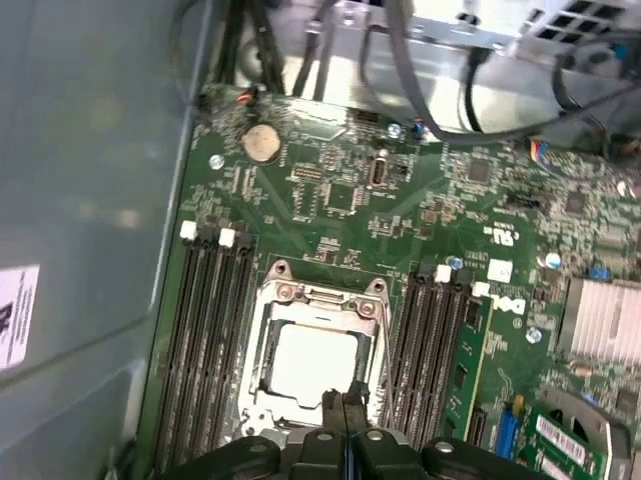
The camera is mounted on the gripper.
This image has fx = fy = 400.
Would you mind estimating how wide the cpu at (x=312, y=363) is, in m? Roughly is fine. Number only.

0.04

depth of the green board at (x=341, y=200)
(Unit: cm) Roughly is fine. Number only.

23

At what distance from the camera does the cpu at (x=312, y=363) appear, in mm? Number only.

218

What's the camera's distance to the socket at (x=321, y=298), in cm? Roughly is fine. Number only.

22

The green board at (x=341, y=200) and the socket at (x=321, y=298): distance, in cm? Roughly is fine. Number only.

6

